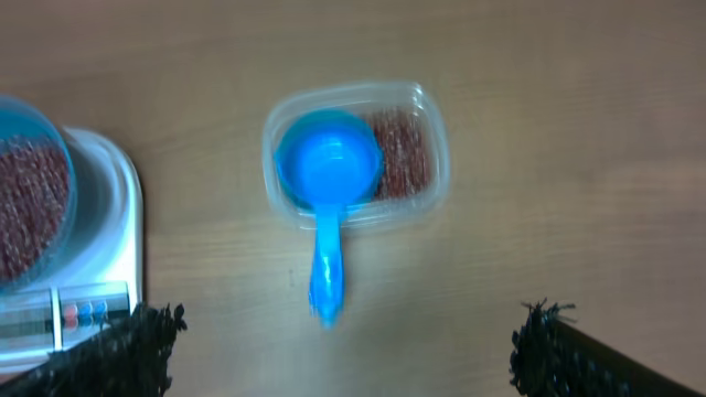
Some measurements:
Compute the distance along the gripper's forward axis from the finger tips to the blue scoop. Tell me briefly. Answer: 0.264 m from the fingertips.
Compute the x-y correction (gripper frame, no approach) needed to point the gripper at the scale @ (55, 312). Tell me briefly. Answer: Move the gripper 0.284 m left and 0.172 m down.
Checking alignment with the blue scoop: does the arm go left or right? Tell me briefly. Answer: The blue scoop? left.
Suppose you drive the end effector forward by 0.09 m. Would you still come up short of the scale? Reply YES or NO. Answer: YES
